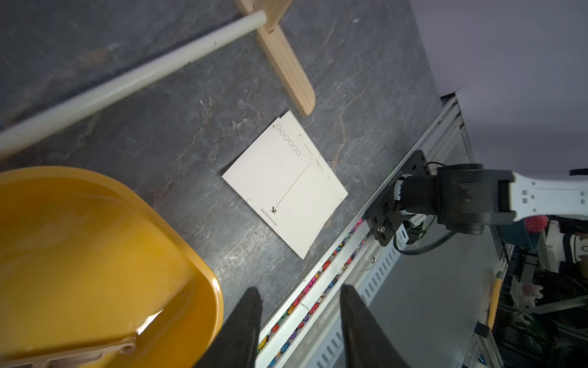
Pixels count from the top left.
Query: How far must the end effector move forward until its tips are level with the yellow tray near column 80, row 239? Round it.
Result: Approximately 0.06 meters.
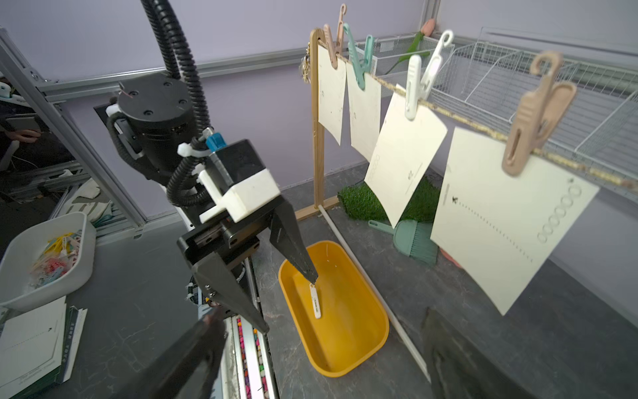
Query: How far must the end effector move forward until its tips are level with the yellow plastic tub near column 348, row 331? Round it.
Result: Approximately 0.24 meters.
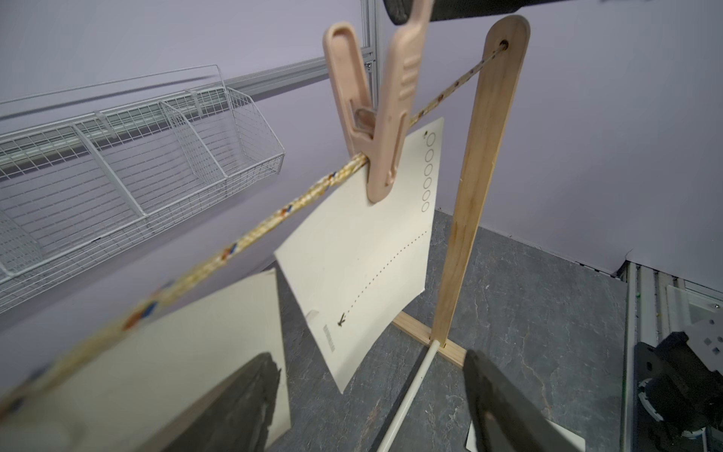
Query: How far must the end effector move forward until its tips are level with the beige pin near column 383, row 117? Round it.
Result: Approximately 0.03 meters.
